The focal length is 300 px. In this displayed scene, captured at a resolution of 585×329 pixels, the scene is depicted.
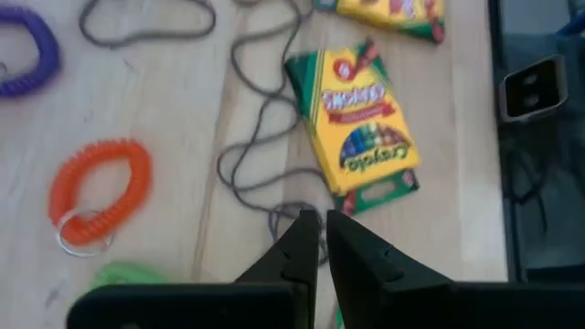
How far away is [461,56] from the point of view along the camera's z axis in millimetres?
258

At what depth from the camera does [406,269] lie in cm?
6.3

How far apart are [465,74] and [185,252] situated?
0.26m

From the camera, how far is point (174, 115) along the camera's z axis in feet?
0.58

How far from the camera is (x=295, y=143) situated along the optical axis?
0.639 feet

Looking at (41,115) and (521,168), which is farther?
(521,168)

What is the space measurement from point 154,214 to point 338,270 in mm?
118

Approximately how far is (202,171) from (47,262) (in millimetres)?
86

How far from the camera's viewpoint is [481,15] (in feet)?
0.92

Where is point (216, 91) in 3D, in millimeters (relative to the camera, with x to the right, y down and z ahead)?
(-50, -48, 187)

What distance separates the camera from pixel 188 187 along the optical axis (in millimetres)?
170

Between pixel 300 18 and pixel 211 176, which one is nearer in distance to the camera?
pixel 211 176

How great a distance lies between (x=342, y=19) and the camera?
0.23 m

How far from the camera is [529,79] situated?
0.762 feet

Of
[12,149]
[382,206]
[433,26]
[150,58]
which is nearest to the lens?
[12,149]

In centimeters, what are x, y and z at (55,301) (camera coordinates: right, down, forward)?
(-11.6, 6.5, 14.2)

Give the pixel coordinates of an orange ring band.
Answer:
(100, 190)

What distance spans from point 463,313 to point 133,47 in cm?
20.7
